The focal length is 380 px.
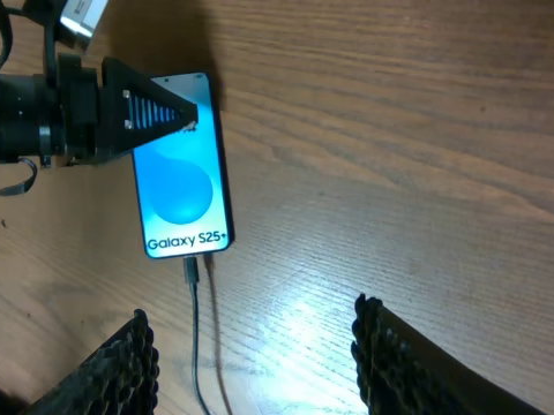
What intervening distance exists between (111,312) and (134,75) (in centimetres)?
25.9

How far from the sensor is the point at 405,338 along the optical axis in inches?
2.97

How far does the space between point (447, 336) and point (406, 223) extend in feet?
0.276

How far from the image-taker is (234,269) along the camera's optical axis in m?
0.331

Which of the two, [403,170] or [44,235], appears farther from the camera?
[44,235]

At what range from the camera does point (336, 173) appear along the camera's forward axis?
0.293 meters

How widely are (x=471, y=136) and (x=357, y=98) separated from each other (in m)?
0.081

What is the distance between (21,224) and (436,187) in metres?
0.455

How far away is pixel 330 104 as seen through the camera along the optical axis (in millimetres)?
291

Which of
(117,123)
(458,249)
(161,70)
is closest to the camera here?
(117,123)

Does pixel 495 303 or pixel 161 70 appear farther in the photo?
pixel 161 70

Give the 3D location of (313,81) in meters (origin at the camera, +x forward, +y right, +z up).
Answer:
(0.294, 0.028, 0.098)

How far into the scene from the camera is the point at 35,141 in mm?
231

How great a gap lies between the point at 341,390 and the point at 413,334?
260mm

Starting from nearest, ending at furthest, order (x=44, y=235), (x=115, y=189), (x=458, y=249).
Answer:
(x=458, y=249) < (x=115, y=189) < (x=44, y=235)

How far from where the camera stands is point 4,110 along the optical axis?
8.55 inches

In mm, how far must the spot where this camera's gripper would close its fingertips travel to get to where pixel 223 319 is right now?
258

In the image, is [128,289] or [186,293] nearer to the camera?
[186,293]

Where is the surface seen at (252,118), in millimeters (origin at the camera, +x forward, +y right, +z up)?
(314, -21, 75)

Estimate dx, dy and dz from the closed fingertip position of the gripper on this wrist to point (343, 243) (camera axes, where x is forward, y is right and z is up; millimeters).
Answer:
(201, 60, 6)

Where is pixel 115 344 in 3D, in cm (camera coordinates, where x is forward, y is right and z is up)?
(7.5, -3.3, -2.8)

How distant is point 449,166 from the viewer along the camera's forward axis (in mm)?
267

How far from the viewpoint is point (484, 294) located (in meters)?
0.266

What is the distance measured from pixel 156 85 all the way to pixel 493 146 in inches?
9.24

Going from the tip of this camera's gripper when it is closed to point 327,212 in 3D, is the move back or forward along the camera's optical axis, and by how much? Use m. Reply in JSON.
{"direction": "forward", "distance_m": 0.204}

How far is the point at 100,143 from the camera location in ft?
0.791

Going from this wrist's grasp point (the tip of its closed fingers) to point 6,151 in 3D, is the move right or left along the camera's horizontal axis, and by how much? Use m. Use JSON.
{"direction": "left", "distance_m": 0.168}
